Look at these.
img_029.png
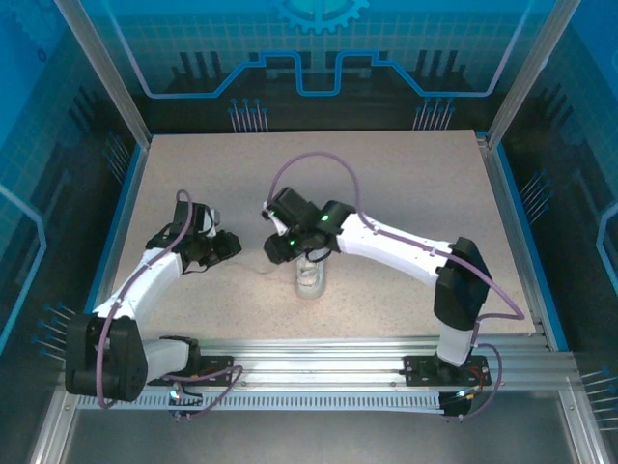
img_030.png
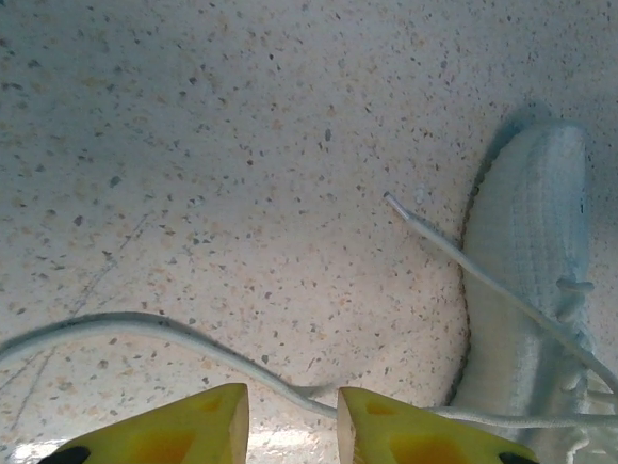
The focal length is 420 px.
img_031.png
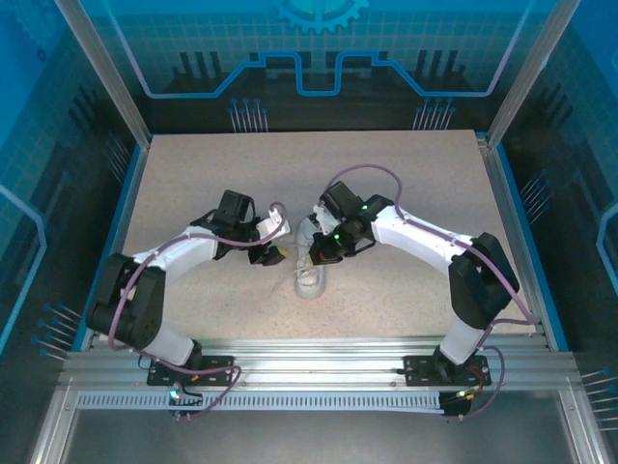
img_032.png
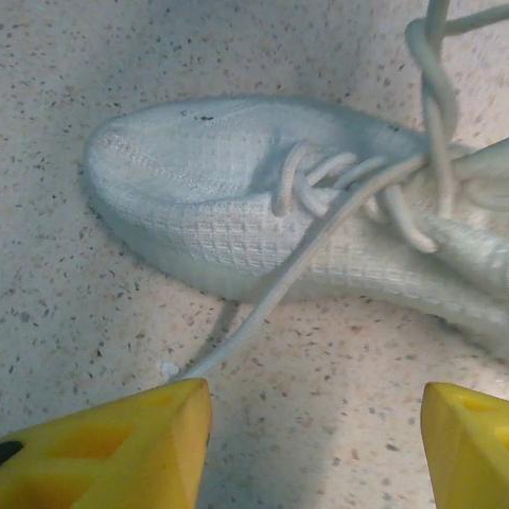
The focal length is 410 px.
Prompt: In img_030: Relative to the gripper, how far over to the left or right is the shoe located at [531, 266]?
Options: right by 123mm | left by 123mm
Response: right by 123mm

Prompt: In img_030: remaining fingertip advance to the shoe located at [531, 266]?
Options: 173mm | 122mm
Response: 122mm

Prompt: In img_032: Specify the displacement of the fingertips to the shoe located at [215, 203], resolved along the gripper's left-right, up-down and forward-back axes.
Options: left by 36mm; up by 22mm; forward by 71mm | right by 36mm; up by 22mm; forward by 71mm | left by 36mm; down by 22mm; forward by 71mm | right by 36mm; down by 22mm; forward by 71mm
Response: left by 36mm; up by 22mm; forward by 71mm

